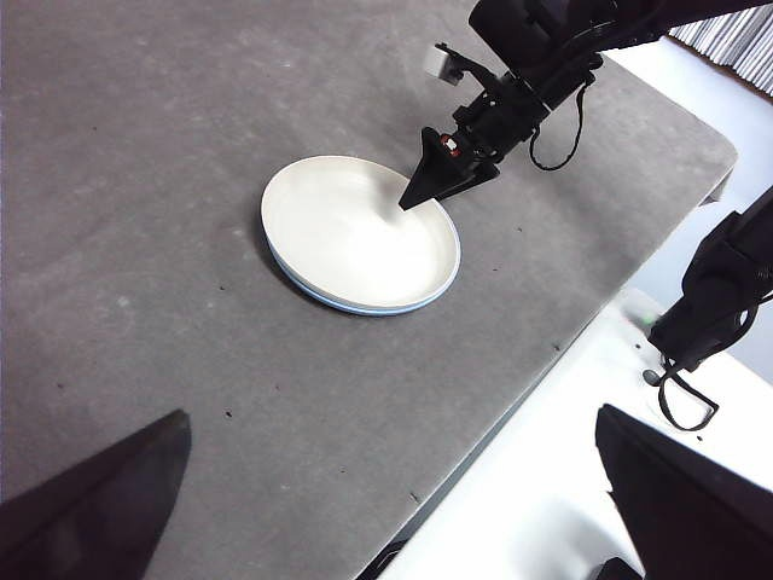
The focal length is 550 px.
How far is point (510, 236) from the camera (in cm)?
64.1
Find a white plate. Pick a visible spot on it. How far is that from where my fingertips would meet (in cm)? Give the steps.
Where the fingertips would meet: at (399, 422), depth ≈ 12.3 cm
White plate: at (339, 232), depth ≈ 56.3 cm
Ahead = object depth - fingertip depth = 56.3 - 12.3 = 44.0 cm
Right of the fingertips ≈ -5.8 cm
Down from the fingertips ≈ -8.9 cm
Straight-line distance = sqrt(ahead^2 + right^2 + down^2) = sqrt(44.0^2 + (-5.8)^2 + (-8.9)^2) = 45.3 cm
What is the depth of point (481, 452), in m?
0.468
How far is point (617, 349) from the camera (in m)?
0.569
